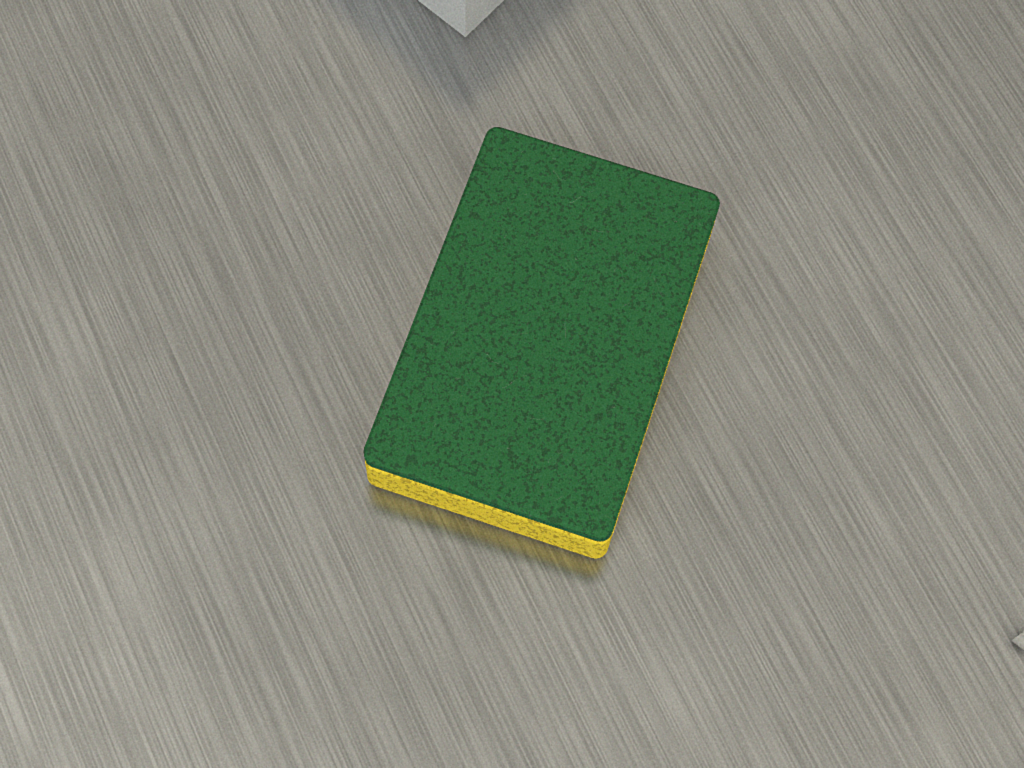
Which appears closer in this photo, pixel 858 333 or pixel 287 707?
pixel 287 707

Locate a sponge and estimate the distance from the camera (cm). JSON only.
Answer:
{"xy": [542, 342], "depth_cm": 52.7}

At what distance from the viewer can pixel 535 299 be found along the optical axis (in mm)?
532

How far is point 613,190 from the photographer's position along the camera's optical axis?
546 mm

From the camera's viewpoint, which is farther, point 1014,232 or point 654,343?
point 1014,232

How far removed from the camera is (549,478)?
51.2 cm

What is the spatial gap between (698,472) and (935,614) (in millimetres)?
80

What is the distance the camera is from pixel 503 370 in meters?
0.52

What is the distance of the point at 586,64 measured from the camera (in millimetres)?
589

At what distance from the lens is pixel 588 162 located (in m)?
0.55

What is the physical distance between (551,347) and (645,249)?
4.3 cm

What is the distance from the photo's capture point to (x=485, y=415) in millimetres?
518

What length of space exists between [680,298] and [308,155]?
0.13 m

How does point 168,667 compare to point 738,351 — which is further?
point 738,351

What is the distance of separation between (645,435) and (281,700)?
0.13 metres

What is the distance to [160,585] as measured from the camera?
0.52 metres

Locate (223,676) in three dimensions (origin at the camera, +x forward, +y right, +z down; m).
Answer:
(0.514, -0.082, 0.083)

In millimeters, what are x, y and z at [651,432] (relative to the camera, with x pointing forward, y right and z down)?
(544, 42, 15)
